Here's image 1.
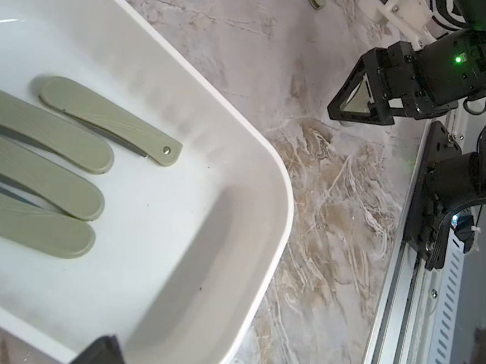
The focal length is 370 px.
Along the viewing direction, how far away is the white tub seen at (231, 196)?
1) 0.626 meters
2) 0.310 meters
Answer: 2)
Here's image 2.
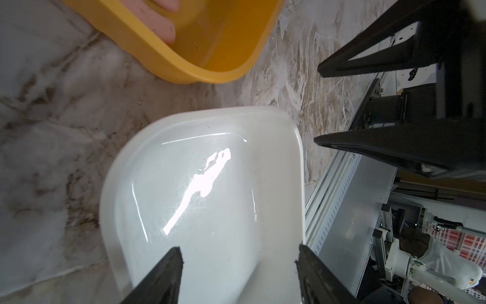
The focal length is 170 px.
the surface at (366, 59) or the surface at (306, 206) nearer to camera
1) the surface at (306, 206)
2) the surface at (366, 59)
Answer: 2)
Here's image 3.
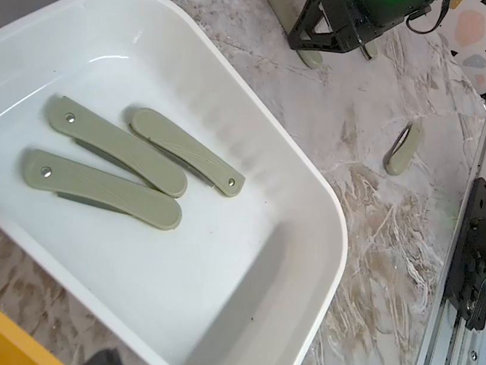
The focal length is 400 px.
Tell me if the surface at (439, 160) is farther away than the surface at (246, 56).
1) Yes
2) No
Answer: 1)
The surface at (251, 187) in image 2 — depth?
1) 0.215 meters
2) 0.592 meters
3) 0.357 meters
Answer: 1)
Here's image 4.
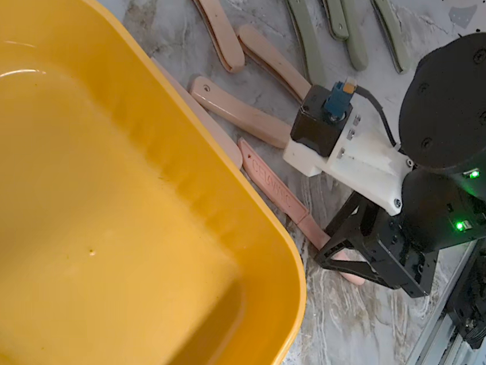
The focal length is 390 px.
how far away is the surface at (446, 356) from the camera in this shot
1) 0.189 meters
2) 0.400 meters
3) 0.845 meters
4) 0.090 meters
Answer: 2)
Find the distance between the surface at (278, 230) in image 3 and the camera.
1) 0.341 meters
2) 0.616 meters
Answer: 1)
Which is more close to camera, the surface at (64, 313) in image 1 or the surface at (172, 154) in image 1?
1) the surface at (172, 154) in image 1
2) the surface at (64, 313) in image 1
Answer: 2)
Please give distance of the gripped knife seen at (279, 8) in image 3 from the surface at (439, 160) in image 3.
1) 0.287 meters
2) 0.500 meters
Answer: 1)
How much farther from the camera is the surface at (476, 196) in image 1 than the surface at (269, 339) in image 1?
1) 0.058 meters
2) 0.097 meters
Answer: 2)
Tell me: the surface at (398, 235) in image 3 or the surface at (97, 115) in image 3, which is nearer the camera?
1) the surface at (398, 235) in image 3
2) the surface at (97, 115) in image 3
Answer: 2)
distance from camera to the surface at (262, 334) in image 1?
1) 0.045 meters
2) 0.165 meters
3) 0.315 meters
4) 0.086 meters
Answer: 3)
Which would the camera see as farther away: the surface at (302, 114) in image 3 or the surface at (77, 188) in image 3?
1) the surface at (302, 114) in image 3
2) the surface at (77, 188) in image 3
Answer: 1)
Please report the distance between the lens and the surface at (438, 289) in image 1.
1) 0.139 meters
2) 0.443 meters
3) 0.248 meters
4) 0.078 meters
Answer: 2)
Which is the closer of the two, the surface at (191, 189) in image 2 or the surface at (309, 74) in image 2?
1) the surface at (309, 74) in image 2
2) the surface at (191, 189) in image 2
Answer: 2)
